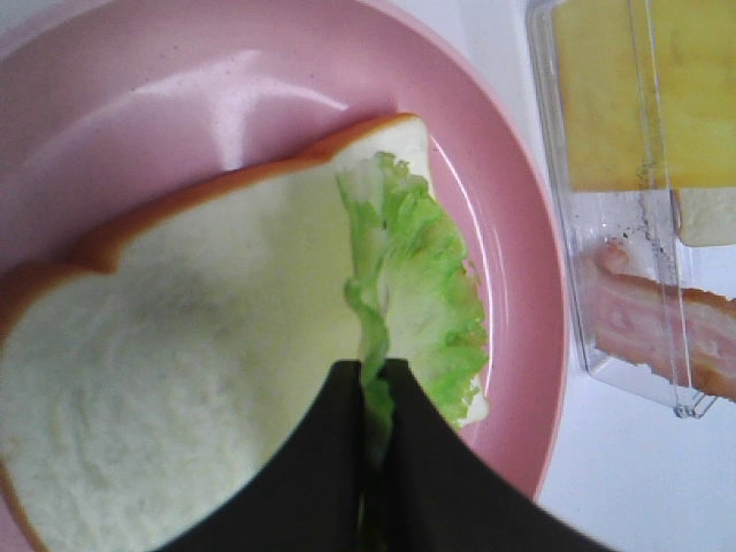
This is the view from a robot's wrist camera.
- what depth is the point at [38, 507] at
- The distance between the lens and the point at [38, 507] is 11.7 centimeters.
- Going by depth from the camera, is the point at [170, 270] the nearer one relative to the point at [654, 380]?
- yes
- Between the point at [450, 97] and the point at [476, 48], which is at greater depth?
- Looking at the point at [450, 97] and the point at [476, 48], the one further back is the point at [476, 48].
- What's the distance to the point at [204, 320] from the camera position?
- The camera is separated from the point at [204, 320] by 13.2 centimeters.
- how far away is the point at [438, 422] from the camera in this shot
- The estimated depth of the point at [438, 422] from the camera is 9.0 centimeters.
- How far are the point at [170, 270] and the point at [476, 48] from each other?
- The estimated distance from the point at [476, 48] to the point at [170, 270] is 15.2 centimeters.
